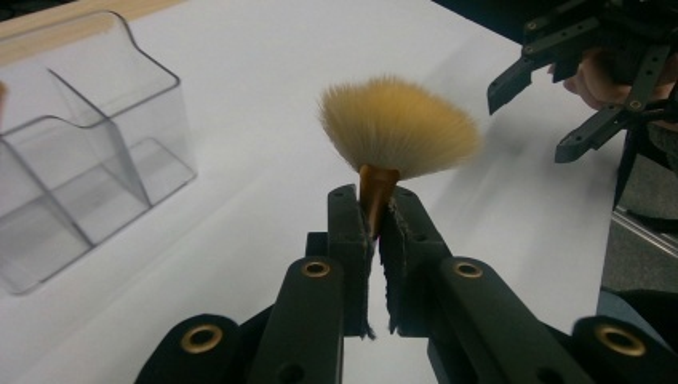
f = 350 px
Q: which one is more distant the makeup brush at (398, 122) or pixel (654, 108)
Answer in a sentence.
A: Pixel (654, 108) is further away.
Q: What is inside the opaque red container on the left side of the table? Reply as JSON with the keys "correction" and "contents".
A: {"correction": "The container on the left is clear and colorless, not opaque red.", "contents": "Its visible compartments look empty."}
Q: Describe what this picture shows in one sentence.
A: A dark gripper holds a fan-shaped brush with pale yellowish bristles over a white surface, with a clear divided container on the left and another dark gripper at the upper right.
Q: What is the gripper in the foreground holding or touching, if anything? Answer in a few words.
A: A fan-shaped brush
